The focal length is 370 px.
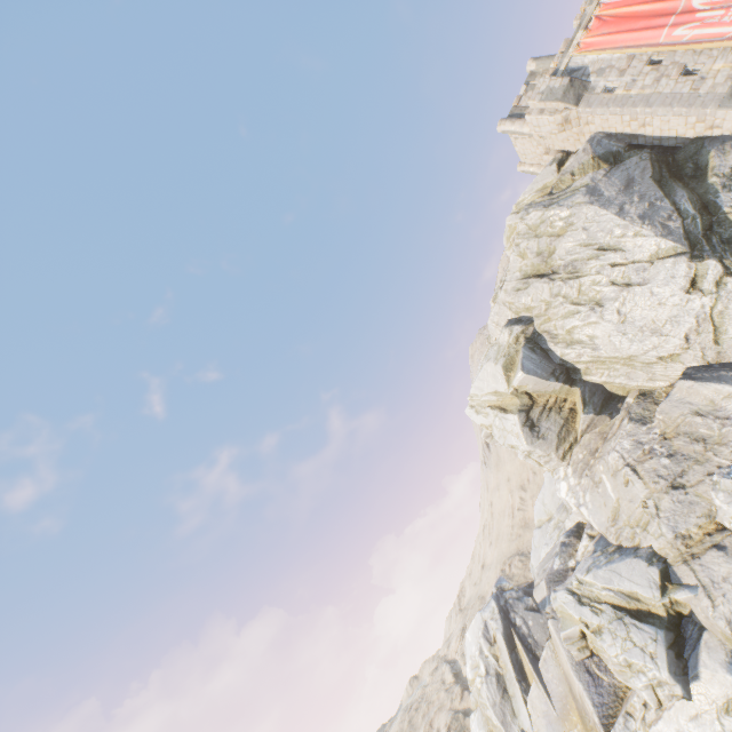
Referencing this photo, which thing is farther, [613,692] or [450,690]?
[450,690]

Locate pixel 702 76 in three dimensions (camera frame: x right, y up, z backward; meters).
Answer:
(16.38, 14.10, -17.80)

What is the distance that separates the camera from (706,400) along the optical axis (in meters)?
16.0

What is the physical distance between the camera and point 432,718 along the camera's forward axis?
31.6 m

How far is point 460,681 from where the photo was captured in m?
34.7

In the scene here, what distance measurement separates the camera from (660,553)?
15141 mm

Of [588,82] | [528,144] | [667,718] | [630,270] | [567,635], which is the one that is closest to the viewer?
[667,718]

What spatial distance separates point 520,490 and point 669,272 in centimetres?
3984

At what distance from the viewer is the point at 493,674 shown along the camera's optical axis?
20.4 m

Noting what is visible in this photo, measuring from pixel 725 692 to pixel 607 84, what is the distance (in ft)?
90.6

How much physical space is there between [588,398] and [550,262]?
27.9 ft

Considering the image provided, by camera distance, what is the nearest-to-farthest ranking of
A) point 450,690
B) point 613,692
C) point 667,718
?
point 667,718 → point 613,692 → point 450,690

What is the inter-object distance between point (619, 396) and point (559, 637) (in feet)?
42.6

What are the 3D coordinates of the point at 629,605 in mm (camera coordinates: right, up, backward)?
(10760, -9779, -14938)

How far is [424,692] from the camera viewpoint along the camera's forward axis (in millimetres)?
39688

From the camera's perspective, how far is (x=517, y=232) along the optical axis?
24.5m

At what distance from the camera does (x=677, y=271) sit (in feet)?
54.7

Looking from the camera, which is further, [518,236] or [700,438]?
[518,236]

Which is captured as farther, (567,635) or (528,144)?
(528,144)

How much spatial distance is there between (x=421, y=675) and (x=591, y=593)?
50.1 metres

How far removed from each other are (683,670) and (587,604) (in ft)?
11.6

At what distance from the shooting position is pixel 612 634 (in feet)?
48.4

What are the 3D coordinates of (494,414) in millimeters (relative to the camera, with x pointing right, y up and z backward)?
(9476, -3580, -26953)
